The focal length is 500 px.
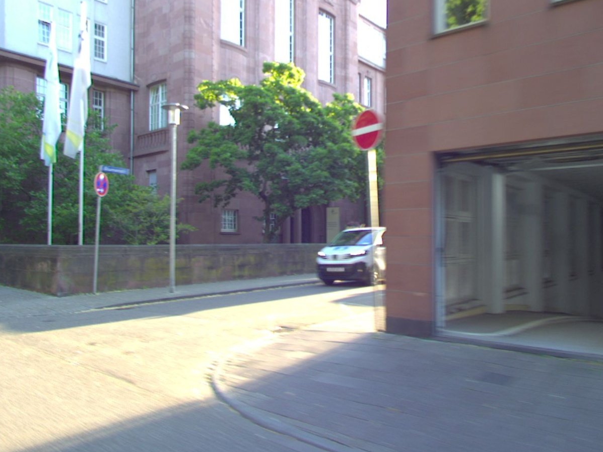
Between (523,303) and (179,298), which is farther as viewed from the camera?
(179,298)

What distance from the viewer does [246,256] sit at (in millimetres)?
17322

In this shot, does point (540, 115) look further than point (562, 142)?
No

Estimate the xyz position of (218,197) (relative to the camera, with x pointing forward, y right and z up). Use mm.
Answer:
(23400, -3846, 1296)

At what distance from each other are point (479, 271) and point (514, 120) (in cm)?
388

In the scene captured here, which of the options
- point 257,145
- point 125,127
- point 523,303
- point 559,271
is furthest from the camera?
point 125,127

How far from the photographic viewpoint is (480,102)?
6409 millimetres

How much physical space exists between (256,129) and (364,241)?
7191mm

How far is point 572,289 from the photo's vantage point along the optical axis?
14.2 m

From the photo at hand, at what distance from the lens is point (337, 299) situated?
42.1 feet

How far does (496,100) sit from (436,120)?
0.81 meters

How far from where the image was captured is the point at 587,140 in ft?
21.8

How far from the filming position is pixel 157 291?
13.9 metres

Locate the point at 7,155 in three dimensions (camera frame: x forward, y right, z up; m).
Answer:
(20.03, -11.78, 2.73)

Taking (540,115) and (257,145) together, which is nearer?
(540,115)

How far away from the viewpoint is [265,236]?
91.8ft

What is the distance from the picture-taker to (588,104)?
5625 millimetres

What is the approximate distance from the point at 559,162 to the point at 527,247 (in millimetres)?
2438

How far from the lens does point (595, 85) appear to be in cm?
559

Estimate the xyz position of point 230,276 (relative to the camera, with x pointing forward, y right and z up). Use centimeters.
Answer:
(1667, -236, -163)

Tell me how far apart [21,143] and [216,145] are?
8051 millimetres

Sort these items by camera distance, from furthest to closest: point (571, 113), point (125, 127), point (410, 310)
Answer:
1. point (125, 127)
2. point (410, 310)
3. point (571, 113)

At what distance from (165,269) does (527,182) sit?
9900 mm
